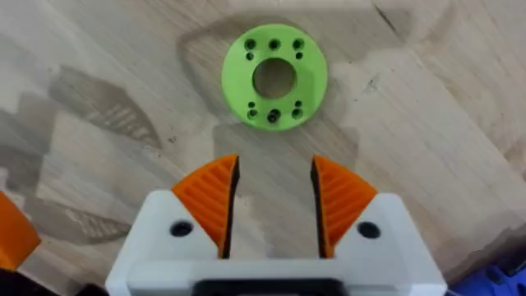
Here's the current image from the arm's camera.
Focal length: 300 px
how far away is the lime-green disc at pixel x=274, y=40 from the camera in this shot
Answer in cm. 24.0
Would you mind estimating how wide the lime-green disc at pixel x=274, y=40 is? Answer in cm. 8.6
